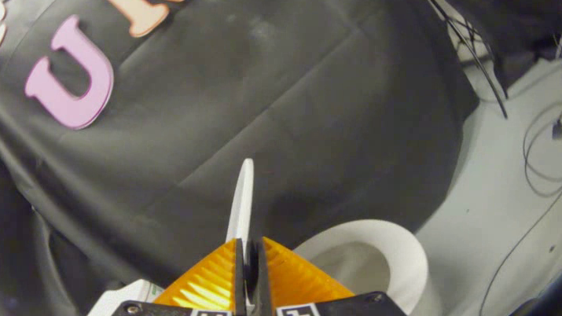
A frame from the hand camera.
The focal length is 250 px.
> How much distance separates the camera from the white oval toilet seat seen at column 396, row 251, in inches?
11.2 inches
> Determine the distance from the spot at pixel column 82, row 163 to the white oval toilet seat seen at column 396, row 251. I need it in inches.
27.9 inches
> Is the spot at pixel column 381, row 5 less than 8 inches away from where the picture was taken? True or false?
false
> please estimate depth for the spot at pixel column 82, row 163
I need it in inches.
20.1 inches
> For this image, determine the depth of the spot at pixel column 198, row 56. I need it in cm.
48.6 centimeters
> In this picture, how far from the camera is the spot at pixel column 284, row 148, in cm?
54.3 centimeters
